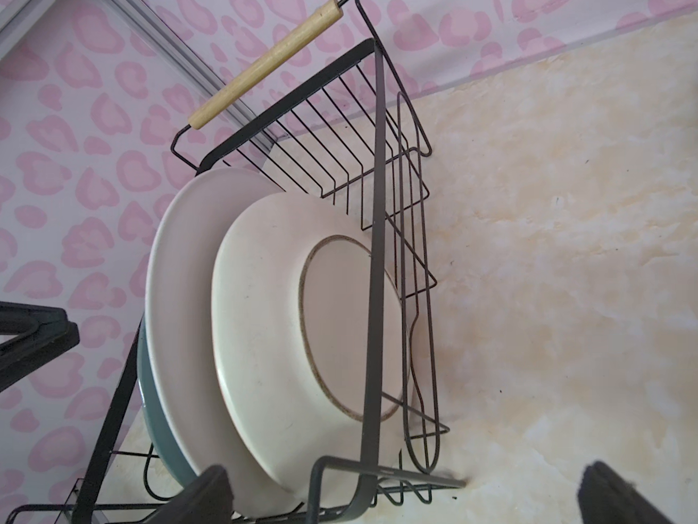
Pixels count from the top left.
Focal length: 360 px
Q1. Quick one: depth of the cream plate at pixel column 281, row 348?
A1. Its depth is about 20.9 cm.

